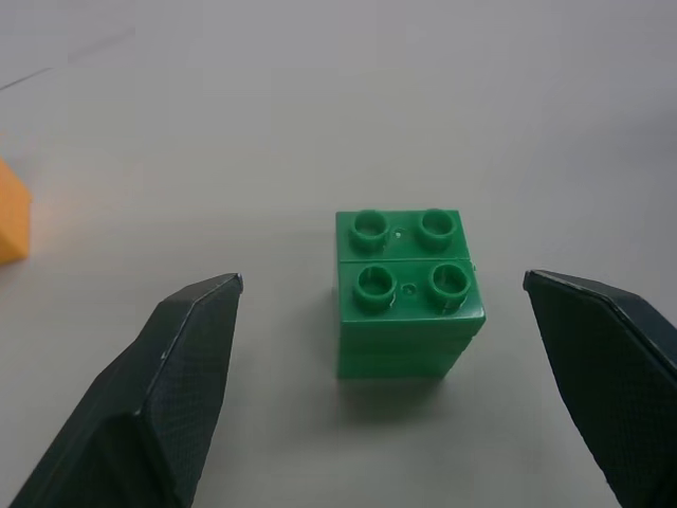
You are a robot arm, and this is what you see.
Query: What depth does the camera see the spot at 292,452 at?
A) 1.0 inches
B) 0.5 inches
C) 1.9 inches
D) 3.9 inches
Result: D)
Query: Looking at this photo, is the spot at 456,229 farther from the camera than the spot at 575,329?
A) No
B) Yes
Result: B)
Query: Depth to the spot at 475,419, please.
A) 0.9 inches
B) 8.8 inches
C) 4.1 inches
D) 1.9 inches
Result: C)
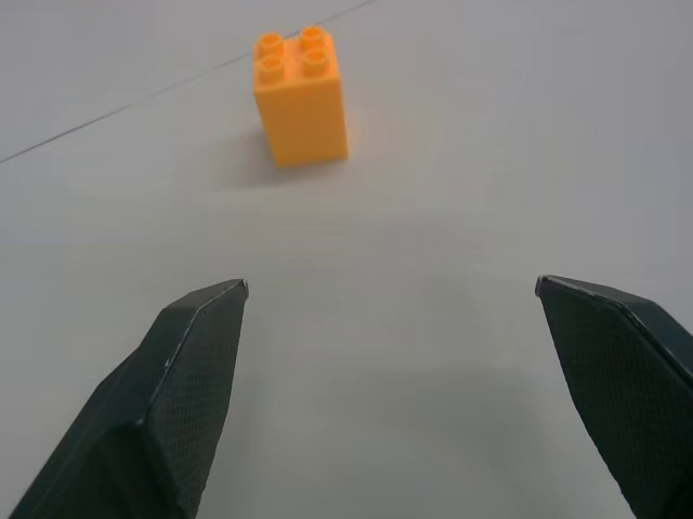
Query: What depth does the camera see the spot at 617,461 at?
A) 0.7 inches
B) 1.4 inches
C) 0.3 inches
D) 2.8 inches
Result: D)
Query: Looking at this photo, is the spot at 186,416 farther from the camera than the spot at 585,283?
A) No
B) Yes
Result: A)
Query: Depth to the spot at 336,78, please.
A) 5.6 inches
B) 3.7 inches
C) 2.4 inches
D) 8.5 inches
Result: A)
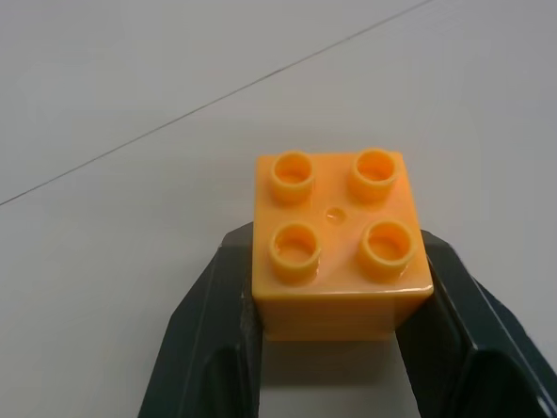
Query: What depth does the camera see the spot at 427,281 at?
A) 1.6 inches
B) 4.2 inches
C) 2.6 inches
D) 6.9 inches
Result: C)
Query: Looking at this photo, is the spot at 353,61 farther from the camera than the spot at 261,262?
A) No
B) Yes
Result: B)
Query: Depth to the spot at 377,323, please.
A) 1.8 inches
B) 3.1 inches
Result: B)
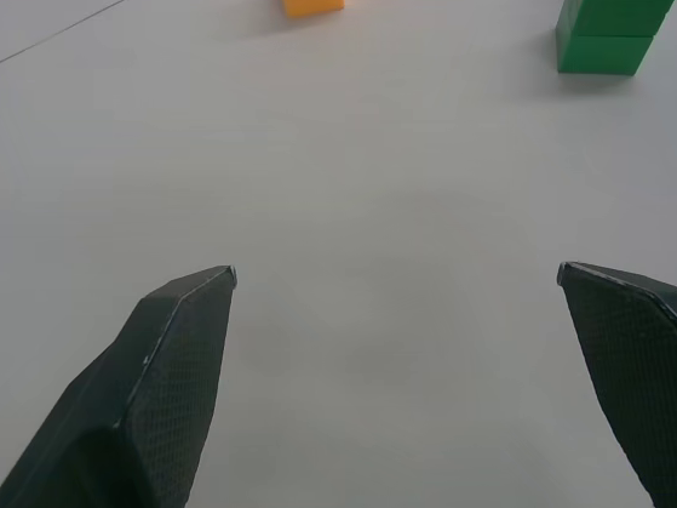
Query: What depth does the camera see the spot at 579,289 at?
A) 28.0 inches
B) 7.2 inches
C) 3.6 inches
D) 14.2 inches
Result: C)
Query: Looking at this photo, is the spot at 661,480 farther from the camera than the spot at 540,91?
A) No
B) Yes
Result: A)
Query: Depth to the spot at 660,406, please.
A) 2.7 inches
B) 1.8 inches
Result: A)
